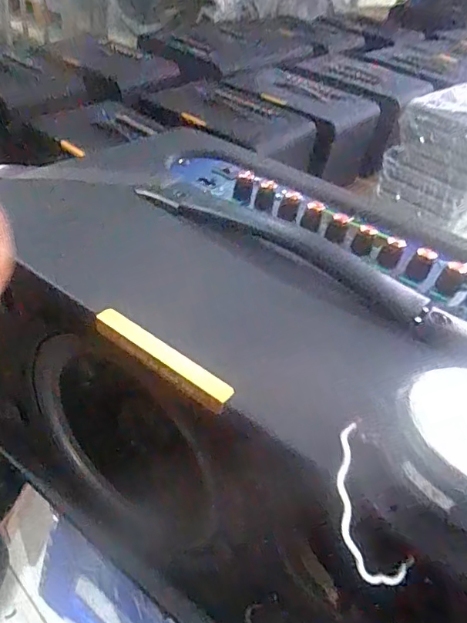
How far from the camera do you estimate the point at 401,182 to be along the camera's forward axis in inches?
59.28

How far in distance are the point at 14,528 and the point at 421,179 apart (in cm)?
134.0

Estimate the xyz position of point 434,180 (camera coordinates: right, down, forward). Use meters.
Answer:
(0.531, -0.343, 1.457)

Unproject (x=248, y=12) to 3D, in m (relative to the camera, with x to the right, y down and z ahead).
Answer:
(0.044, -1.157, 2.087)

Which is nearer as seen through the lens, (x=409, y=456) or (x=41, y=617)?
(x=409, y=456)

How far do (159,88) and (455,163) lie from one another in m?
0.89

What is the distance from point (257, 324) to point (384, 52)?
199.1 centimetres

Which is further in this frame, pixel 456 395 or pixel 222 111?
pixel 222 111

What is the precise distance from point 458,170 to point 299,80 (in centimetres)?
52.3

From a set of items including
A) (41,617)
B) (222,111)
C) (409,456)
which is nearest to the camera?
(409,456)

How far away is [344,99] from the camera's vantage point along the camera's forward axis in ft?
5.08

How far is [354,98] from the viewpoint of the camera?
1.54 meters

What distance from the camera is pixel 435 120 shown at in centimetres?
140.5

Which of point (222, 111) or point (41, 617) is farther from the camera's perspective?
point (222, 111)

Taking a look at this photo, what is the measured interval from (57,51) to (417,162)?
114.4 centimetres

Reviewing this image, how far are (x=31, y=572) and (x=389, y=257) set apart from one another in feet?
2.09

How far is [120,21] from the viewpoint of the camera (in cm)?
207.3

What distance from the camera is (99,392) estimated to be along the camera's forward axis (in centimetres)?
34.1

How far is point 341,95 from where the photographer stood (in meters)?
1.55

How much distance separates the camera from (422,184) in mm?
1477

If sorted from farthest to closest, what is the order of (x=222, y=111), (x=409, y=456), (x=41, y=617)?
(x=222, y=111) → (x=41, y=617) → (x=409, y=456)

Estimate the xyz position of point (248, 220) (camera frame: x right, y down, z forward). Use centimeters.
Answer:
(0.8, -5.7, 32.8)

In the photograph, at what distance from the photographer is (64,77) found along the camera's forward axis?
154.5 centimetres
